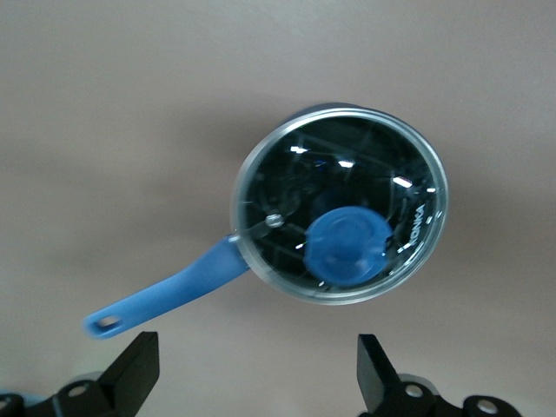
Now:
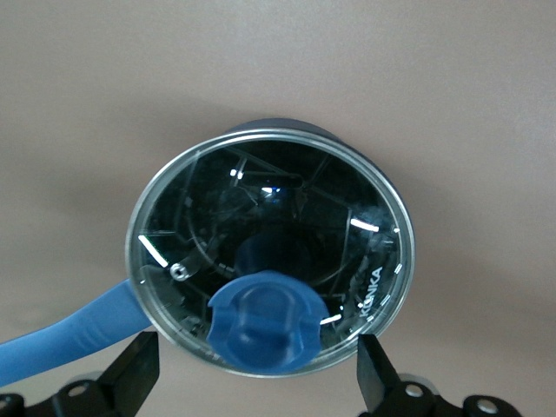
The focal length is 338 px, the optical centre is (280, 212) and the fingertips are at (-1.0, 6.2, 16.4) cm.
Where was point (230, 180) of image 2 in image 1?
[293, 156]
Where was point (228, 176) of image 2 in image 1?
[291, 153]
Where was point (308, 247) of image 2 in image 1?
[365, 197]
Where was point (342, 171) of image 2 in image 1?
[383, 139]
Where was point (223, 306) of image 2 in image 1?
[318, 234]
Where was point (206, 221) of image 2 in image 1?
[277, 191]
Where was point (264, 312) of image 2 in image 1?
[344, 238]
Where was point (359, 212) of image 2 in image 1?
[400, 167]
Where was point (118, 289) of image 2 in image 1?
[221, 245]
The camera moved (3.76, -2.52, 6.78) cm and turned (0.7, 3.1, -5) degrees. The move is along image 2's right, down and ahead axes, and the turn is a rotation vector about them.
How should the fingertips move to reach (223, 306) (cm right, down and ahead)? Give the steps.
In image 1: (318, 234)
Lens distortion: small
With the camera's turn undone = (318, 234) rotated by (-0.7, -3.1, 5) degrees = (297, 240)
Disparity in x = 297 - 223 = 74 px
Pixels from centre = 297 - 280 = 17 px
Depth = (focal length × move right - pixels from centre × move ahead) / disparity = (338 × 3.76 - 17 × 6.78) / 74 = (1270.88 - 115.26) / 74 = 1155.62 / 74 = 15.6 cm
Right of the camera = (x - centre x) × depth / focal length = (223 - 280) × 15.6 / 338 = -2.6 cm
Down from the camera = (y - centre y) × depth / focal length = (306 - 212) × 15.6 / 338 = 4.3 cm
From the fingertips = (right, down, depth) - fingertips = (-2.6, 4.3, 15.6) - (-1.0, 6.2, 16.4) = (-1.6, -1.9, -0.8) cm
If I closed now, would that point be between the fingertips? no
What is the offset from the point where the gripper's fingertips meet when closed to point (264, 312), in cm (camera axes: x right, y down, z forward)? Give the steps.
In image 1: (344, 238)
Lens distortion: small
With the camera's turn undone = (344, 238) rotated by (-0.7, -3.1, 5) degrees = (323, 247)
Disparity in y = 247 - 312 = -65 px
Pixels from centre = 247 - 212 = 35 px
Depth = (focal length × move down - pixels from centre × move ahead) / disparity = (338 × (-2.52) - 35 × 6.78) / (-65) = (-851.76 - 237.3) / (-65) = -1089.06 / (-65) = 16.8 cm
Right of the camera = (x - centre x) × depth / focal length = (264 - 280) × 16.8 / 338 = -0.8 cm
Down from the camera = (y - centre y) × depth / focal length = (312 - 212) × 16.8 / 338 = 5.0 cm
From the fingertips = (right, down, depth) - fingertips = (-0.8, 5.0, 16.8) - (-1.0, 6.2, 16.4) = (0.2, -1.2, 0.4) cm
If I closed now, would that point be between the fingertips? maybe
